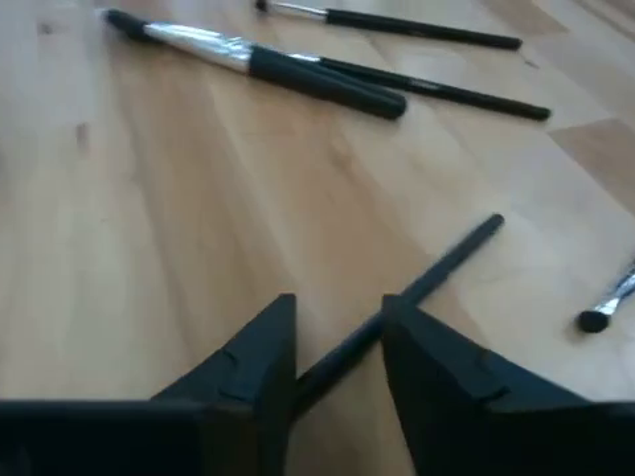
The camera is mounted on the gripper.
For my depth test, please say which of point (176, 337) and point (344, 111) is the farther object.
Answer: point (344, 111)
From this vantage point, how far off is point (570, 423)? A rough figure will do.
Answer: The depth is 0.04 meters.
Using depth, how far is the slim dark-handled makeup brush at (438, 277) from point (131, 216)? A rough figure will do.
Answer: Somewhere around 0.08 meters.
